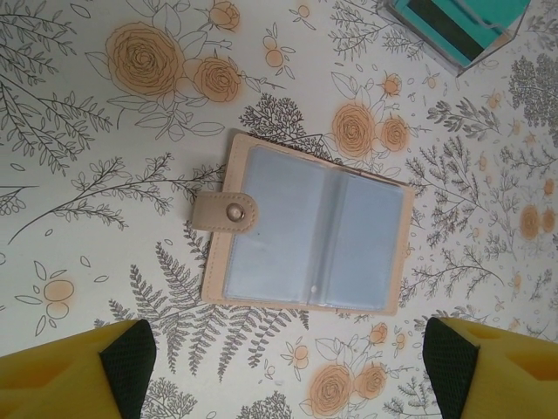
left or right for the card holder seen at x=305, y=236 Answer: Right
Depth estimate for the card holder seen at x=305, y=236, please. A rough figure will do. Answer: 9 in
